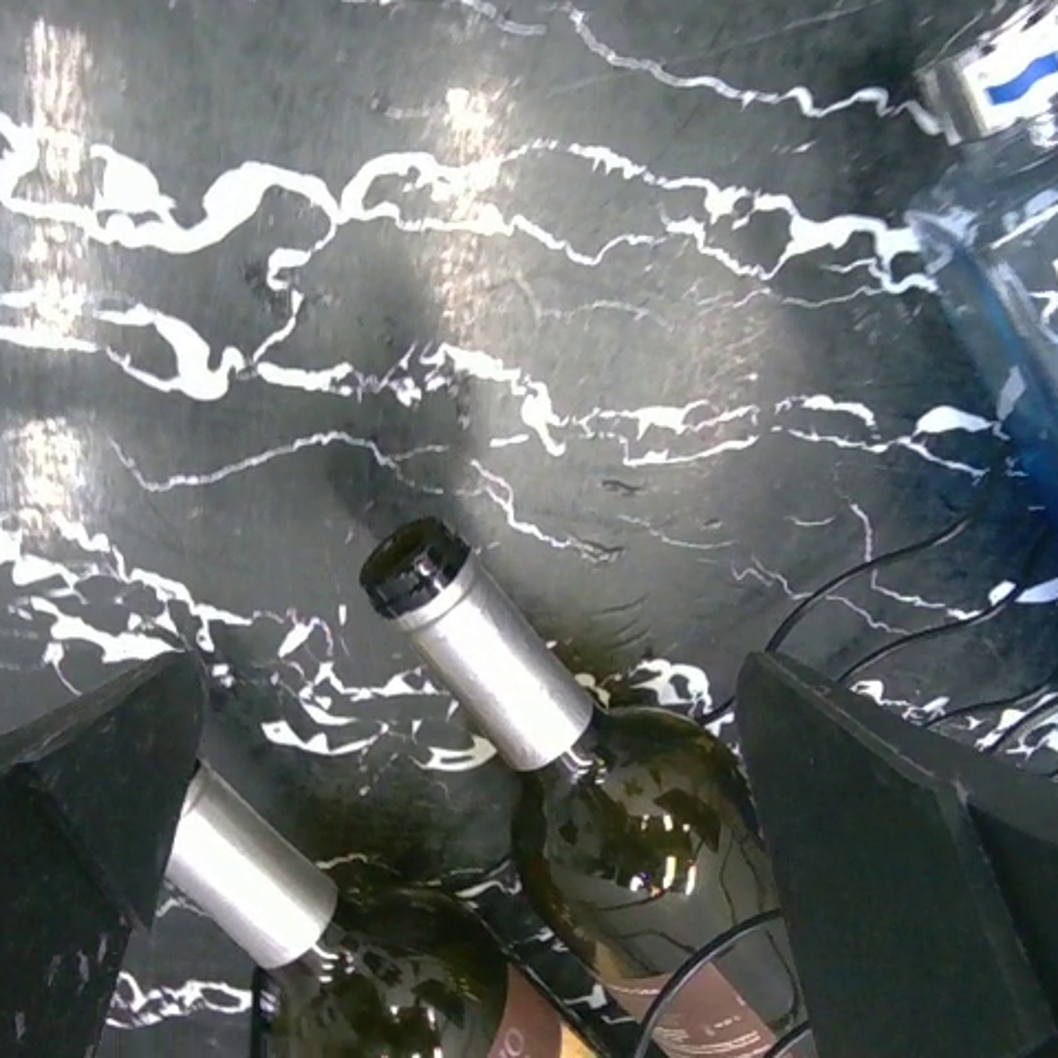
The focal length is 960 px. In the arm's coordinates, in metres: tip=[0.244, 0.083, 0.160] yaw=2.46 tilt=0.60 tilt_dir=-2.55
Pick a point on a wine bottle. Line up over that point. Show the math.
Wine bottle: pixel (638, 849)
Where the gripper would land: (372, 460)
Gap right in the picture ≈ 0.061 m
Gap up in the picture ≈ -0.094 m
Picture right, in the arm's axes = (cos(yaw), sin(yaw)) = (cos(2.46), sin(2.46)) = (-0.777, 0.630)
Picture up, in the arm's axes = (-sin(yaw), cos(yaw)) = (-0.630, -0.777)
Move = gap right × picture right + gap up × picture up = 0.061 × (-0.777, 0.630) + (-0.094) × (-0.630, -0.777) = (0.012, 0.111) m
Goal = tip + move = (0.244, 0.083) + (0.012, 0.111) = (0.256, 0.194) m
Length of the move = √(0.012² + 0.111²) = 0.112 m
Already lined up (within 0.02 m)? 0.112 ≥ 0.02, so no
